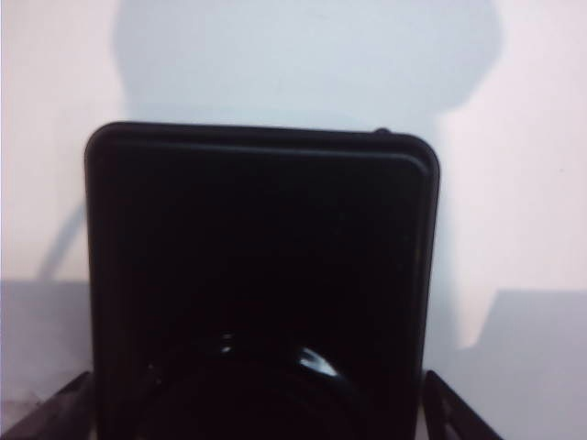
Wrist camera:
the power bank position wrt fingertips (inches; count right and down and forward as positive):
(0.1, -1.2, 0.0)
